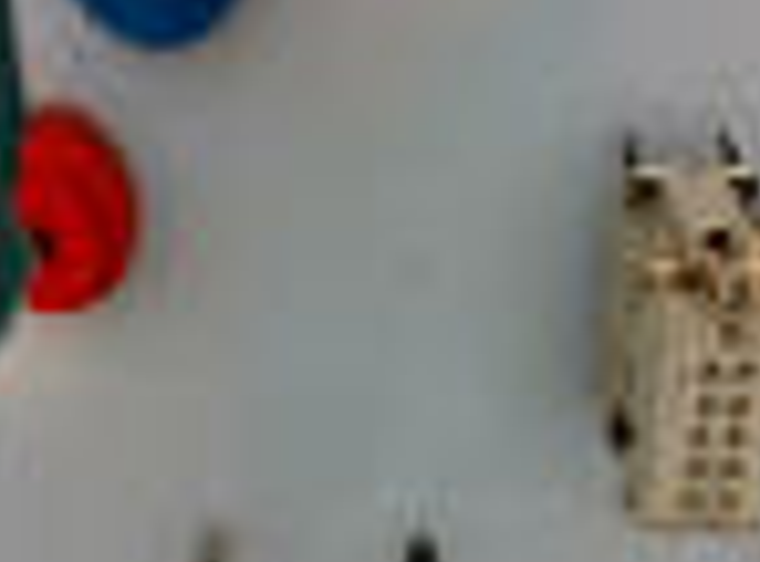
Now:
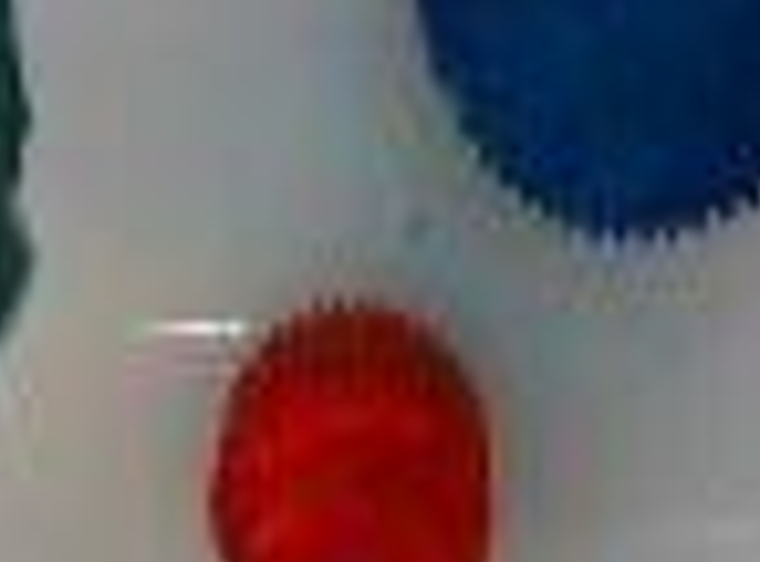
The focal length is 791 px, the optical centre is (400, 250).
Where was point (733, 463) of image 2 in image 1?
out of view
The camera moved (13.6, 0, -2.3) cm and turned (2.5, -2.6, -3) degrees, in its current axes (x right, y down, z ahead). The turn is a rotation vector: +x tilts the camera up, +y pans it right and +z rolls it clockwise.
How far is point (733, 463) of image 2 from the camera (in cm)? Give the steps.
In image 1: out of view, so can't triangulate
Depth ≈ 28.4 cm
